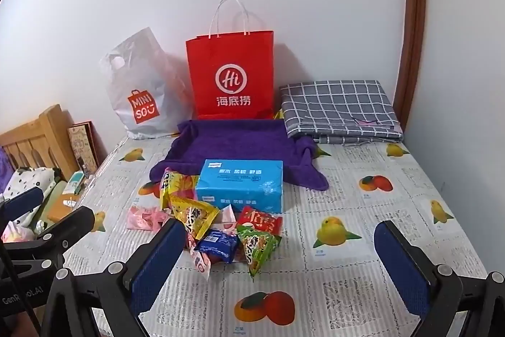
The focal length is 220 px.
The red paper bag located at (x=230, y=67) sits 20.9 inches from the camera.
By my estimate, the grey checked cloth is 24.2 inches from the camera.
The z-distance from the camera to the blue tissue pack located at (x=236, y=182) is 14.9 inches.
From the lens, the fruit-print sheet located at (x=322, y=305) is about 10.1 inches away.
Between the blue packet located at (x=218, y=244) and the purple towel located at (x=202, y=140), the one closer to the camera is the blue packet.
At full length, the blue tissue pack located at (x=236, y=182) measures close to 6.0 inches.
